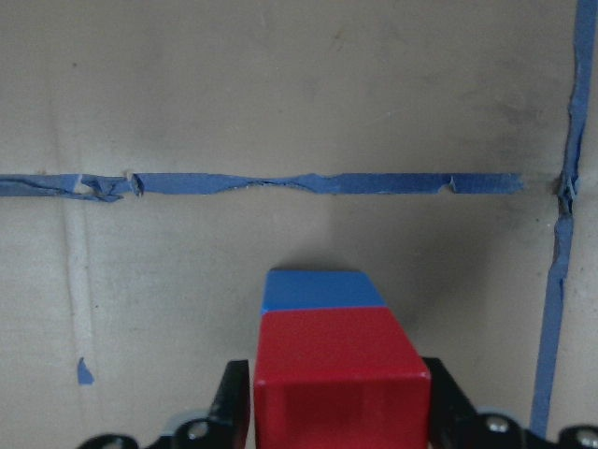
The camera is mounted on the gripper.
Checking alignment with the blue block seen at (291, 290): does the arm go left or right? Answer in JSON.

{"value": "left"}

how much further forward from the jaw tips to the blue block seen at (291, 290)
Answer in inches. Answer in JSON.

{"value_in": 1.1}

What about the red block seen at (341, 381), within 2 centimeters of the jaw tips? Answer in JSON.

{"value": false}

